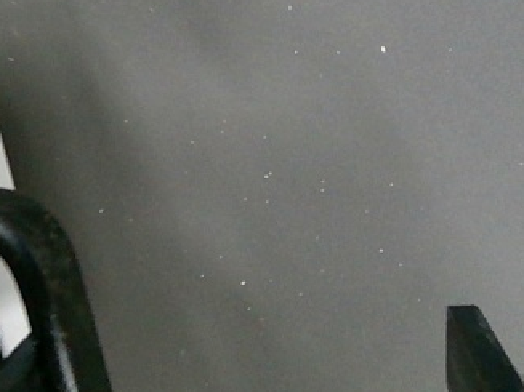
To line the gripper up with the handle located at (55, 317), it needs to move 4.1 centimeters to the left.
